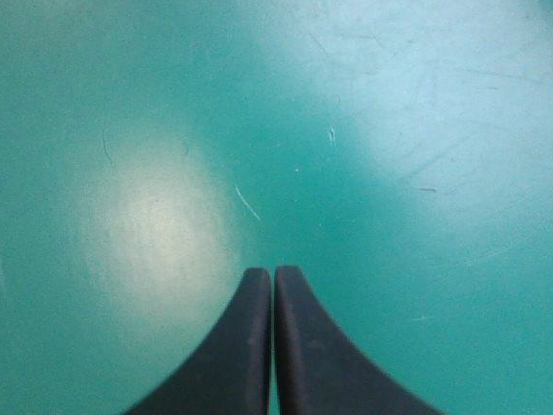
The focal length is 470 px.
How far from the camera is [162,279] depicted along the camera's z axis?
0.248 m

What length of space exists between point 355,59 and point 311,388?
0.575 feet

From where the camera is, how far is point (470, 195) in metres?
0.220

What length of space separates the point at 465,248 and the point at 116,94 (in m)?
0.183

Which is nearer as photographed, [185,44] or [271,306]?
[271,306]

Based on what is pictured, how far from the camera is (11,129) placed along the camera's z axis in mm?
243

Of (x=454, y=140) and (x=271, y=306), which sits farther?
(x=454, y=140)

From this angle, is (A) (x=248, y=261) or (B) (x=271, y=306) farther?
(A) (x=248, y=261)

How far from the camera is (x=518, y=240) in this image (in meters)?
0.221

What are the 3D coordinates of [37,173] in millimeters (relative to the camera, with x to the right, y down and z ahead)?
(-124, -18, 246)

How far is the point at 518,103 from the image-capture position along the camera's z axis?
0.689 feet

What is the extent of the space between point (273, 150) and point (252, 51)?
48 millimetres

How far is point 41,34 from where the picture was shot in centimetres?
23.1

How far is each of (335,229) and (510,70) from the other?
10.5 centimetres

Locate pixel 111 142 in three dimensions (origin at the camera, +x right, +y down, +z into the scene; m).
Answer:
(-0.083, -0.033, 0.237)

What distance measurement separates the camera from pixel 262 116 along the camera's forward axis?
8.85 inches

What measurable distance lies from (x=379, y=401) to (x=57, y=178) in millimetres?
223

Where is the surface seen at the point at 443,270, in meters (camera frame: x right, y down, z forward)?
(0.078, 0.030, 0.228)

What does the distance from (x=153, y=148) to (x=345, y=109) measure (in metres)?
0.096

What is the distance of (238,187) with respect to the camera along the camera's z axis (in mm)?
233

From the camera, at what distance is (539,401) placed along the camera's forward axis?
0.233m
